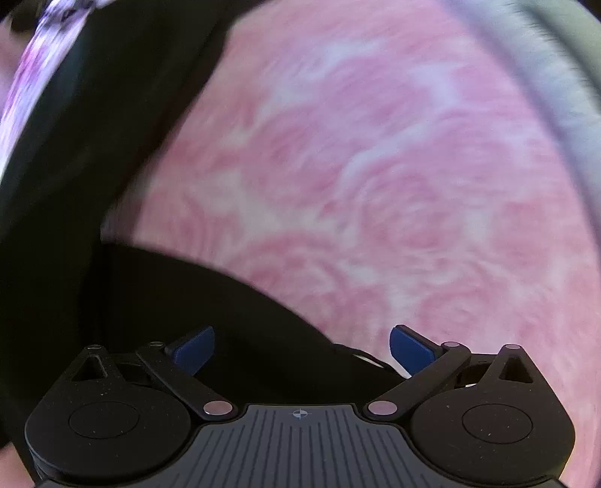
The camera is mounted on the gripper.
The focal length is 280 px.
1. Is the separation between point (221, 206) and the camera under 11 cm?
No.
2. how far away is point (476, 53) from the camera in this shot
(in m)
0.282 m.
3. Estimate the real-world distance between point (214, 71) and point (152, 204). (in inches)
5.8 in.
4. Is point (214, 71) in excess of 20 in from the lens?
No.
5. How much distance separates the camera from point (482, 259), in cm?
22.6 cm.
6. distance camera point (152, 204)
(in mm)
216 mm.
